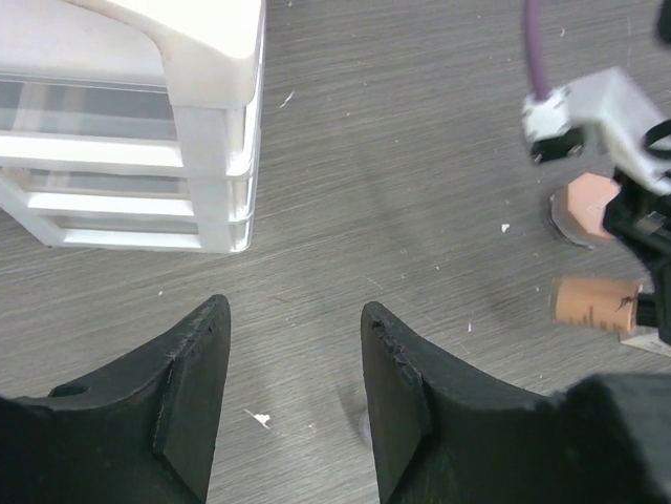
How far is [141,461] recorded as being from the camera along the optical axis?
63 mm

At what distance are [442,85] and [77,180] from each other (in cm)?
36.8

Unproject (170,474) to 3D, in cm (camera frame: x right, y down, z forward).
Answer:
(-3.0, 4.0, 7.8)

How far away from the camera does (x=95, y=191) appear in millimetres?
283

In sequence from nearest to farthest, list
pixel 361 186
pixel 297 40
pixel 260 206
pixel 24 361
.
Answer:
pixel 24 361 → pixel 260 206 → pixel 361 186 → pixel 297 40

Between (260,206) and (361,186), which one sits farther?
(361,186)

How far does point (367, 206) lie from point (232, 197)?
166mm

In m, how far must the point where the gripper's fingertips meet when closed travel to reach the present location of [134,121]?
0.149

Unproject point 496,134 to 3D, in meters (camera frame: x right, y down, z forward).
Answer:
(0.162, -0.119, 0.474)

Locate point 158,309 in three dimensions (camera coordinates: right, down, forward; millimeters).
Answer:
(-141, 46, 351)

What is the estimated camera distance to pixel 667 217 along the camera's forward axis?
23.0 cm

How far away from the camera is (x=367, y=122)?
44.9 centimetres

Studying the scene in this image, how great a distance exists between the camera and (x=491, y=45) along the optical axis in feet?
1.686

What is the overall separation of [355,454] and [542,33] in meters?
0.497

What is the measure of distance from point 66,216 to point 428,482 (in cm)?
32.4

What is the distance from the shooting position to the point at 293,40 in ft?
1.527

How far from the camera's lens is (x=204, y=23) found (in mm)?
158

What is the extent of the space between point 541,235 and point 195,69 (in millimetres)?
372

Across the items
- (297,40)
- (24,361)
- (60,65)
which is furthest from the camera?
(297,40)

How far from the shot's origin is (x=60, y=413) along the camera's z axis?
0.042m

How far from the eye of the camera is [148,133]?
23.2 centimetres

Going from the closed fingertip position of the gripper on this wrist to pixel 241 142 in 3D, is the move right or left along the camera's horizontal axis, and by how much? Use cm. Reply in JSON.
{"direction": "left", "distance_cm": 3.6}

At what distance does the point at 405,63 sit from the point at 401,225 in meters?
0.185

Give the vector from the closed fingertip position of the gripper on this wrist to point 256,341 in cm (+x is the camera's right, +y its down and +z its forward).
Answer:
(-4.9, 5.3, 21.0)

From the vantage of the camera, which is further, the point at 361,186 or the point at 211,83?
the point at 361,186

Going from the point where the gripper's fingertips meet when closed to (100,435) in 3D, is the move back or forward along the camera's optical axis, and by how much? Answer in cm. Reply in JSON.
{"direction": "back", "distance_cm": 9.9}

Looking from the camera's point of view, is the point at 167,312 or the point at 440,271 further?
the point at 440,271
